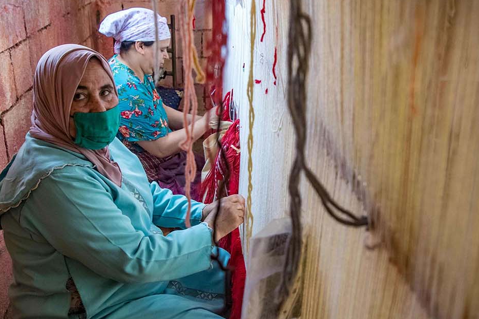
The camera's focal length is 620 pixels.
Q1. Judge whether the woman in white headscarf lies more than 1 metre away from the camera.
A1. Yes.

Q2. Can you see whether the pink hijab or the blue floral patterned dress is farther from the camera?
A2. The blue floral patterned dress is more distant.

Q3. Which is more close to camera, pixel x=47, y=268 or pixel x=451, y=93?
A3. Pixel x=451, y=93 is the nearer one.

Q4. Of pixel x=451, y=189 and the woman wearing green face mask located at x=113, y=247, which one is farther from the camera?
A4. Looks like the woman wearing green face mask located at x=113, y=247.

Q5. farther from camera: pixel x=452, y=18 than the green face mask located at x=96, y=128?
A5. No.

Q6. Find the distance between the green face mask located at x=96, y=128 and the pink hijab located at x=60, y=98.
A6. 0.11 metres or so.

